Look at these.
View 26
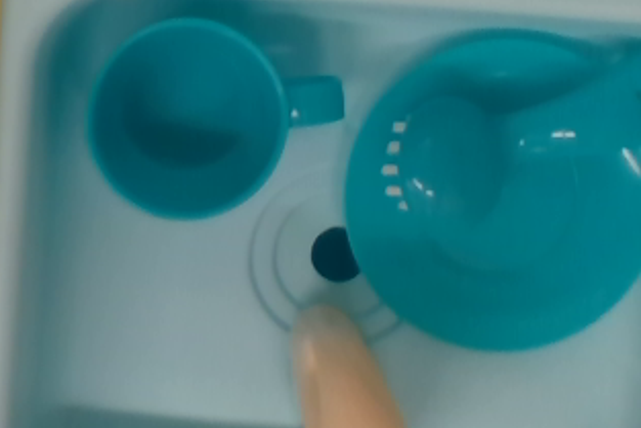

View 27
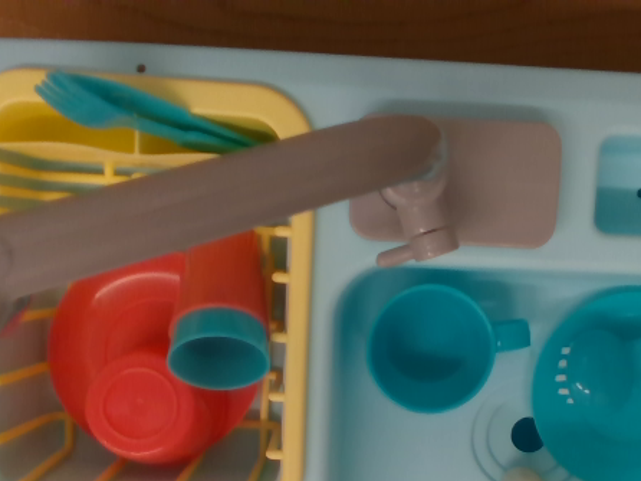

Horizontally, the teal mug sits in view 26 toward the left.
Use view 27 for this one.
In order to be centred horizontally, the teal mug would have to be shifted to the left.
